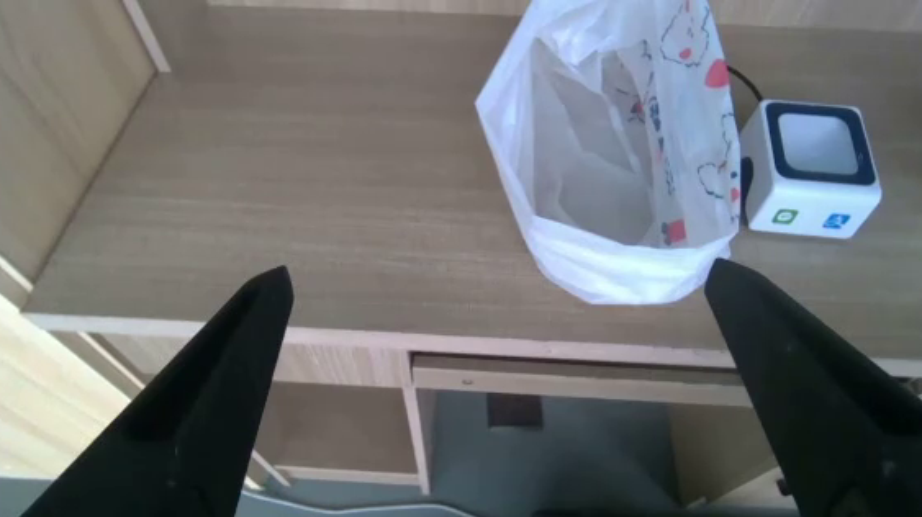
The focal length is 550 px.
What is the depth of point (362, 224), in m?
0.491
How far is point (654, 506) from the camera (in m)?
1.014
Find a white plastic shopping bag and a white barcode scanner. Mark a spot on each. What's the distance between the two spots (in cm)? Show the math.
White plastic shopping bag: at (619, 148), depth ≈ 53.7 cm
White barcode scanner: at (811, 167), depth ≈ 45.8 cm
Gap in the image plane ≈ 14.3 cm
Depth gap = 53.7 − 45.8 = 7.9 cm
Total distance = √(gap in the image plane² + depth gap²) = √(14.3² + 7.9²) = 16.3 cm
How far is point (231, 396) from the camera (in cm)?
9.4
